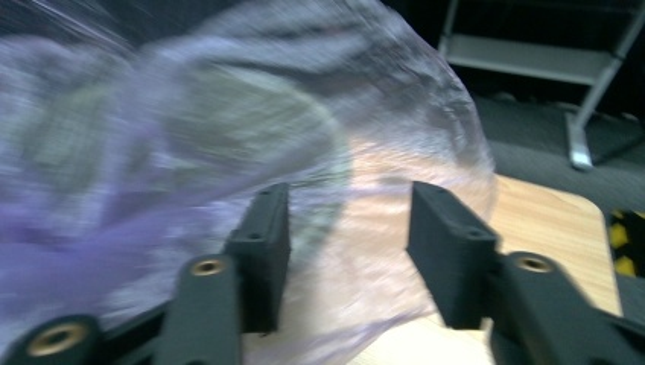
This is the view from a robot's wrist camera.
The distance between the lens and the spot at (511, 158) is 1.57 m.
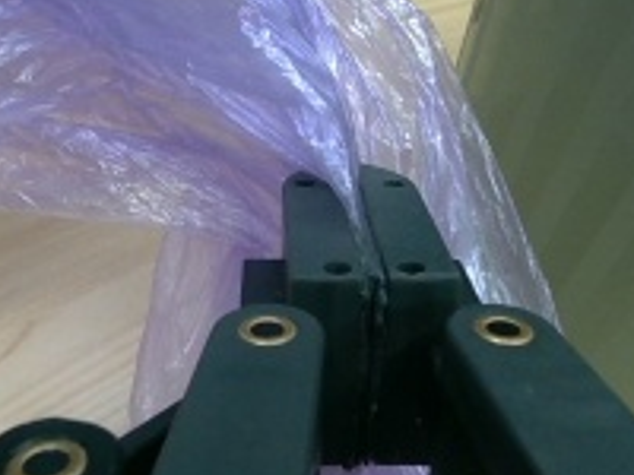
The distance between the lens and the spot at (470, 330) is 0.08 m.
